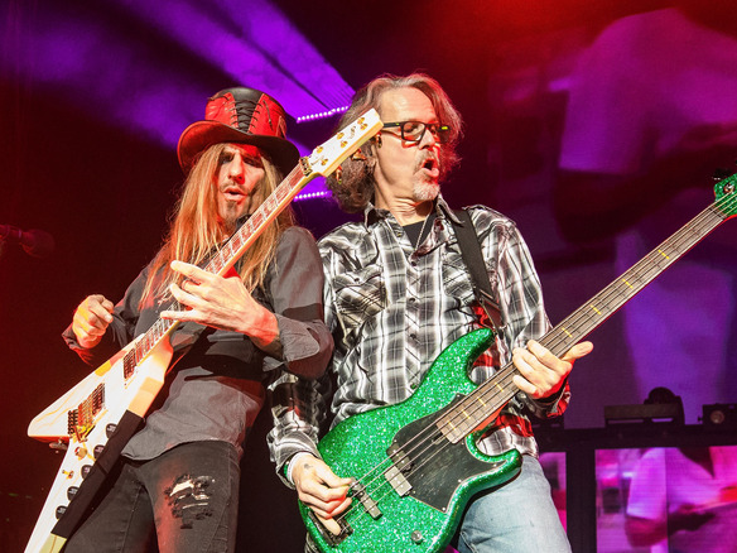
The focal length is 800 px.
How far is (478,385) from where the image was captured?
238 centimetres

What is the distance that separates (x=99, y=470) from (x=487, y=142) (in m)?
4.86

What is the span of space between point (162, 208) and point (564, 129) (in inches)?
128

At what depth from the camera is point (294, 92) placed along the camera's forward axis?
6521mm

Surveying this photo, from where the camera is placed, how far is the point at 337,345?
286cm

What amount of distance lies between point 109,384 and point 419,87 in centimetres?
168

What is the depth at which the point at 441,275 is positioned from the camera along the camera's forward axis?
107 inches

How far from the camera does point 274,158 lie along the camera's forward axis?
118 inches

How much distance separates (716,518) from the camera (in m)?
5.27

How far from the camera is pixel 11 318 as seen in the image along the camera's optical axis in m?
5.33

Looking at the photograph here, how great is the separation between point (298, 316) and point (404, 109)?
104 centimetres

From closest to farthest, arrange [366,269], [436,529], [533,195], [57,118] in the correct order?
[436,529], [366,269], [57,118], [533,195]

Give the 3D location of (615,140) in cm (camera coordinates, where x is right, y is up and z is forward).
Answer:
(195, 107, 632)

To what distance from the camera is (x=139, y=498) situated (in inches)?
96.0

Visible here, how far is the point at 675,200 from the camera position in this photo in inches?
239

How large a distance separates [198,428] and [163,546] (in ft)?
1.10

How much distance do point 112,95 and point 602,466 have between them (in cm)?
438

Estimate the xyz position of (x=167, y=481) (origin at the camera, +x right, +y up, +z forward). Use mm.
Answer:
(-575, -586, 2280)

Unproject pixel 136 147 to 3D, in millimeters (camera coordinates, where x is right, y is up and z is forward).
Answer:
(-1703, 951, 5874)

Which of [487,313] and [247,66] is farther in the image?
[247,66]

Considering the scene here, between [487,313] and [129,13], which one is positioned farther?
[129,13]

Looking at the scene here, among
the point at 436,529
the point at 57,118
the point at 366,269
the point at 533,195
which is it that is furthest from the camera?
the point at 533,195

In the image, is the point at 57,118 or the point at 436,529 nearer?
the point at 436,529
